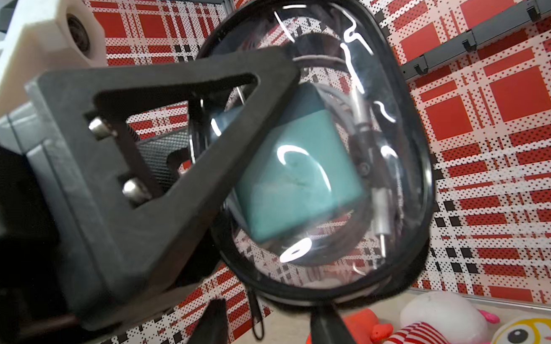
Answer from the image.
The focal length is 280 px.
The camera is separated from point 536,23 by 445 mm.
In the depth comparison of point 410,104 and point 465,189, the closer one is point 410,104.
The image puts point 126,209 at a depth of 69 mm.
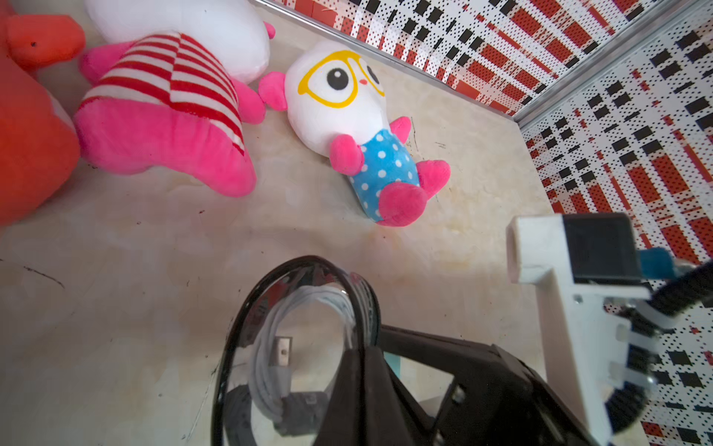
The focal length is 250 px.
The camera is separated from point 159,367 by 166 mm.
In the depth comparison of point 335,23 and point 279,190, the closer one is point 279,190.
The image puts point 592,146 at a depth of 554 mm.
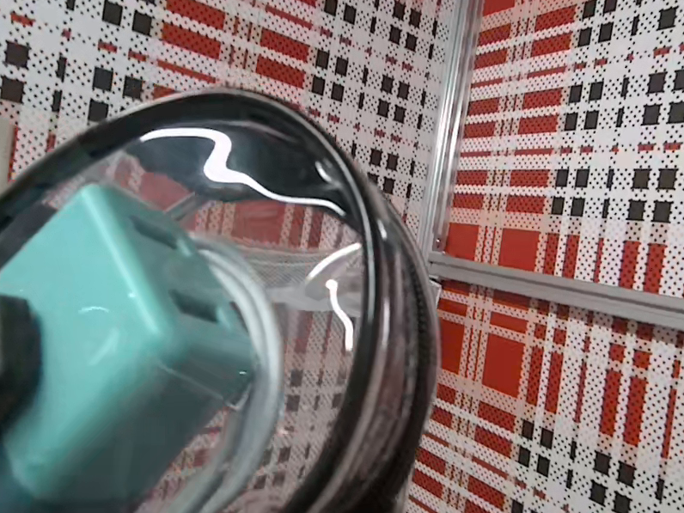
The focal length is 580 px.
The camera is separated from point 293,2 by 773 mm.
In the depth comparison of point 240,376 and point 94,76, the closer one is point 240,376.
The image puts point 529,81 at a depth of 783 mm.
